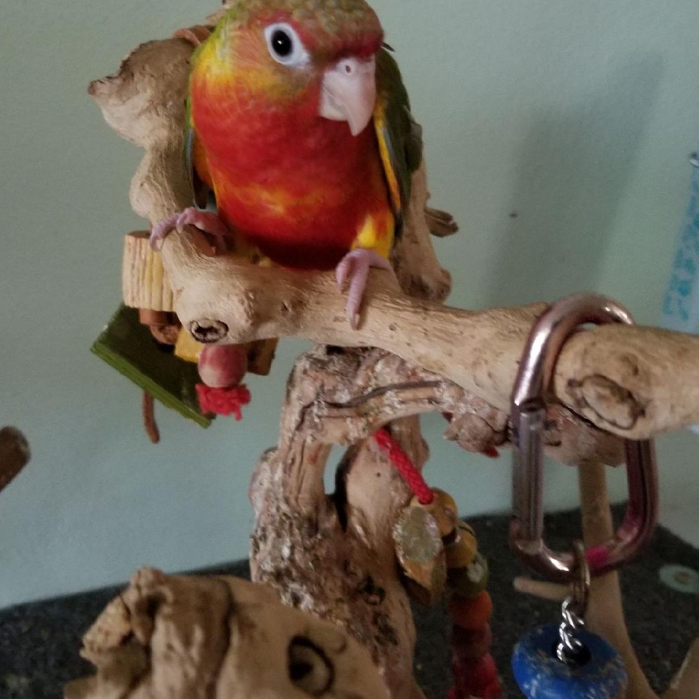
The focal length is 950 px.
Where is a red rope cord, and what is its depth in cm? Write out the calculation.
Position in the image: (404, 465)
Edges: (379, 430), (431, 502)
Size in the image = √((431 - 379)² + (502 - 430)²) = 89 px
Real size ≈ 3.1 cm
Depth = focal length × real size / size in the image = 950 × 3.1 / 89 = 33.1 cm
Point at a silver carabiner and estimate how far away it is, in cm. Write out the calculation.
Position in the image: (534, 448)
Edges: (553, 303), (575, 576)
Size in the image = √((575 - 553)² + (576 - 303)²) = 274 px
Real size ≈ 7.1 cm
Depth = focal length × real size / size in the image = 950 × 7.1 / 274 = 24.6 cm
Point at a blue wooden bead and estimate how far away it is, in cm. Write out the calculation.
Position in the image: (565, 677)
Edges: (512, 656), (621, 691)
Size in the image = √((621 - 512)² + (691 - 656)²) = 114 px
Real size ≈ 3.2 cm
Depth = focal length × real size / size in the image = 950 × 3.2 / 114 = 26.7 cm
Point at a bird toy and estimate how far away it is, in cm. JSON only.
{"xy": [448, 573], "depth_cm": 35.5}
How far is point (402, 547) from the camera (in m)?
0.329
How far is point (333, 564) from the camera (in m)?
0.326
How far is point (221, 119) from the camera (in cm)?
30.2
